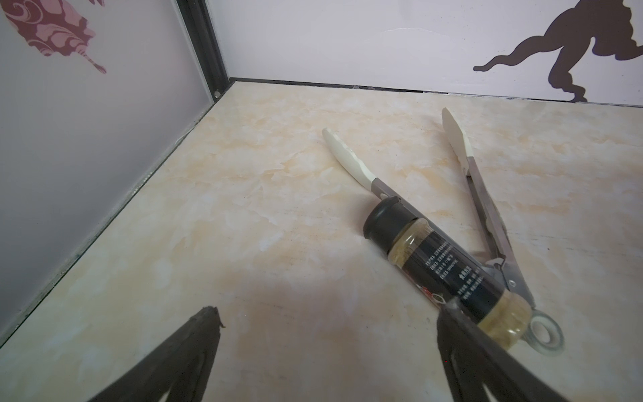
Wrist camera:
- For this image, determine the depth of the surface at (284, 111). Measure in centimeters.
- about 33.4 cm
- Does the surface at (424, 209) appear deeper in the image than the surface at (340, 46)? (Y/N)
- N
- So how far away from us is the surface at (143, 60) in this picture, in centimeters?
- about 29.9 cm
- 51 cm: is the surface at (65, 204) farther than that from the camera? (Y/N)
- N
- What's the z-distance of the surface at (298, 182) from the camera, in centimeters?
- about 24.3 cm
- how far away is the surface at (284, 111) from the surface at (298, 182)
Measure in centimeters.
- about 14.0 cm
